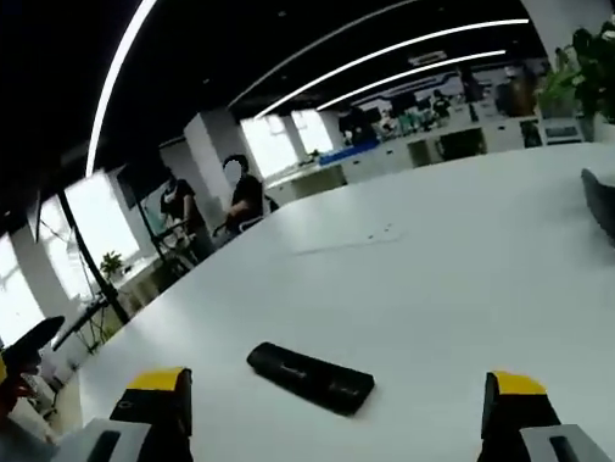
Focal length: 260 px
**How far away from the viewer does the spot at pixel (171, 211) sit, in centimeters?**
Roughly 233.2 centimeters.

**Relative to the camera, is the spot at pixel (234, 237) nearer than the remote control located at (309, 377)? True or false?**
False

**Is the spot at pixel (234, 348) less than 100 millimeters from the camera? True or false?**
False

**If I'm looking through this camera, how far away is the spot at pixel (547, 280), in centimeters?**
Looks like 17.0 centimeters.

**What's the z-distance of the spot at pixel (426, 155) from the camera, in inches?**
Somewhere near 108.4 inches.

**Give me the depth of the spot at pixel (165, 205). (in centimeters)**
I'd say 231.0 centimeters.

